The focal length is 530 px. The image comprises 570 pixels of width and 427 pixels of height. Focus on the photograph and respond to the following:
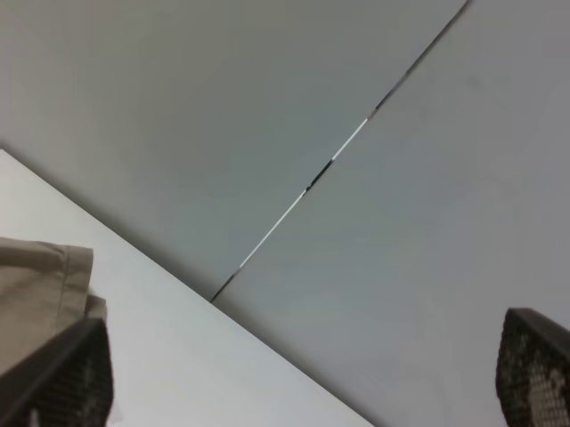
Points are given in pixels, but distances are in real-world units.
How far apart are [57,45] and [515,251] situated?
47.2cm

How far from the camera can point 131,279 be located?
1.832 feet

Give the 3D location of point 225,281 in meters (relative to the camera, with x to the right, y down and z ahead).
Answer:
(-0.065, 0.074, 0.607)

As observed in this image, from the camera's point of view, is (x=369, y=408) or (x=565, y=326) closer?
(x=565, y=326)

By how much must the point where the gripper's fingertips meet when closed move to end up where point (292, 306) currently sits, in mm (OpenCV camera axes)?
(6, 70, 478)

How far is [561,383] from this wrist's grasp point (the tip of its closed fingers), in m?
0.051

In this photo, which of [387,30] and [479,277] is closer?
[387,30]

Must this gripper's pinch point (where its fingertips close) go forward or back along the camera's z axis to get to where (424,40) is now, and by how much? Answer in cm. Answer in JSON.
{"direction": "forward", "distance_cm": 31.2}

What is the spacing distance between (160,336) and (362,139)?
275 mm

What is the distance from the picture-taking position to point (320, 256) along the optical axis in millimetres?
555

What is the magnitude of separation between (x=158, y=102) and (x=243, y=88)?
89mm

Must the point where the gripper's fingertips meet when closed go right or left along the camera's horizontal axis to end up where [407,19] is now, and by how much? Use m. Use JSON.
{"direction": "right", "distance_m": 0.093}

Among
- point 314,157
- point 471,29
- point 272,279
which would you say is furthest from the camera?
point 272,279

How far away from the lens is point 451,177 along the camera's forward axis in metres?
0.480

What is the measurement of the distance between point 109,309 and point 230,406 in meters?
0.151

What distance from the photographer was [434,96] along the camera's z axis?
451 mm

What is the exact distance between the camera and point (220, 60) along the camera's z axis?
0.482m

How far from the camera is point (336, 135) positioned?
487mm

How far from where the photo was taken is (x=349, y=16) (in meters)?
0.437

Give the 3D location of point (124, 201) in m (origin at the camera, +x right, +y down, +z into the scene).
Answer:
(-0.174, -0.016, 0.590)

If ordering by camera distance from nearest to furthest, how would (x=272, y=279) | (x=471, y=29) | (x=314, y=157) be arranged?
(x=471, y=29)
(x=314, y=157)
(x=272, y=279)

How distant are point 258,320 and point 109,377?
0.510 m

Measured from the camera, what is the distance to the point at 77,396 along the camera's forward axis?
102mm

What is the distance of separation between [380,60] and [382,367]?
34.0 centimetres

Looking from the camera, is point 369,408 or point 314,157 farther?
point 369,408

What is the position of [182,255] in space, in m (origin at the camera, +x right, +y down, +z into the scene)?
(-0.114, 0.044, 0.605)

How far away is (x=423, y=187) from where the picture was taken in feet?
1.610
